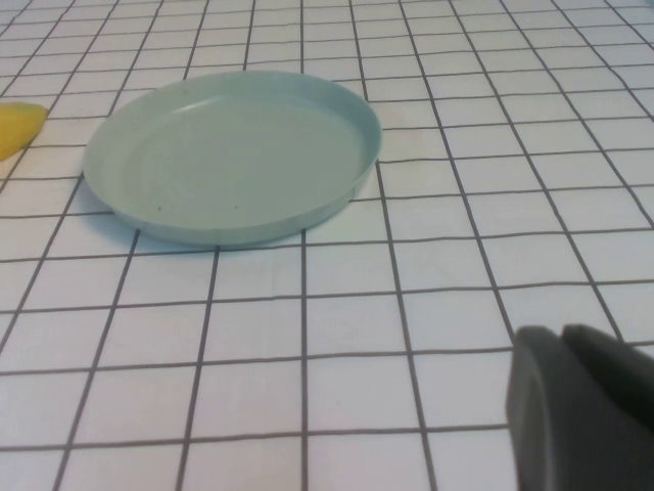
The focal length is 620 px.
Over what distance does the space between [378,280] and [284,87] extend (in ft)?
0.683

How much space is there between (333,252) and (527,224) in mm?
118

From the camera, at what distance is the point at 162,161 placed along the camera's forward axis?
0.424 meters

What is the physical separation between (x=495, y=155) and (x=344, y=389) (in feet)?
0.719

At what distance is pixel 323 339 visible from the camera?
1.011 feet

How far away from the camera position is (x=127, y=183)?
0.405m

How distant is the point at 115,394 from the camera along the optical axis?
0.945ft

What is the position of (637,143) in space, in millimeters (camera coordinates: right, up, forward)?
(216, 80, 433)

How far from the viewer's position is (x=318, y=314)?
32.0 cm

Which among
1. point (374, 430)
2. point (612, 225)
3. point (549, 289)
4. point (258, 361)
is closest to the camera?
point (374, 430)

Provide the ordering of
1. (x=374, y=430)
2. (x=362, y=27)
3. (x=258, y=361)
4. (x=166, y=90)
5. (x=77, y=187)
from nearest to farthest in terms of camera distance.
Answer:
(x=374, y=430) → (x=258, y=361) → (x=77, y=187) → (x=166, y=90) → (x=362, y=27)

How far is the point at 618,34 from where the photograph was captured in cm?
56.9

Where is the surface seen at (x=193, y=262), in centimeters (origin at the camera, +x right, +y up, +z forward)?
(-7.5, -0.2, 35.4)

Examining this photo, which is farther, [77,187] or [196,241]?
[77,187]

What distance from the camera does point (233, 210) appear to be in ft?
1.257

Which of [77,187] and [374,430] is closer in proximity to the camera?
[374,430]

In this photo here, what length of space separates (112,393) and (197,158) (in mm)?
191

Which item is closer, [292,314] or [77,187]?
[292,314]

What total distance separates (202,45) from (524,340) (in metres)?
0.527

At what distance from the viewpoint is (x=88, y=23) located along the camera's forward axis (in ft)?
2.018

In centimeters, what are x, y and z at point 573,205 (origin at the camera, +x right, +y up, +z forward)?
(15.3, 3.3, 38.3)

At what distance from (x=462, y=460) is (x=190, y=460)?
113mm

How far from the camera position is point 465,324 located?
12.33 inches
